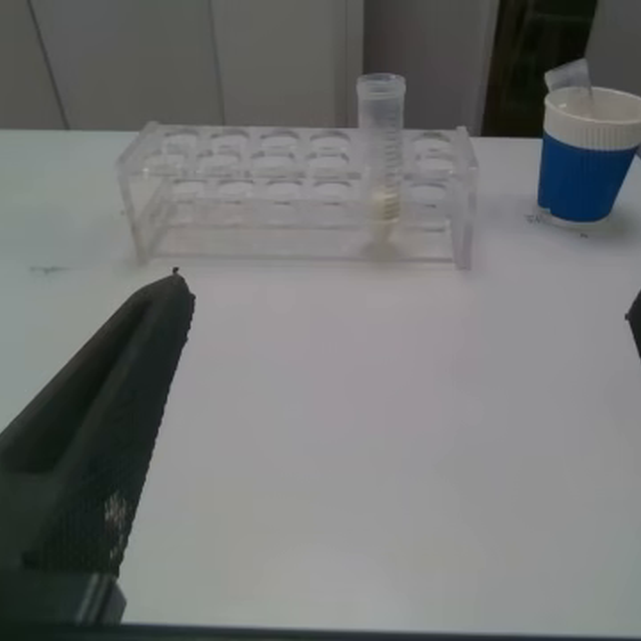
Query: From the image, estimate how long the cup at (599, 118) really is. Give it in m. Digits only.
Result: 0.101
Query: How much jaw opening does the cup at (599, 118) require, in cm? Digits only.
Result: 6.4
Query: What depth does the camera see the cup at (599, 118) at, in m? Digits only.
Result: 0.435
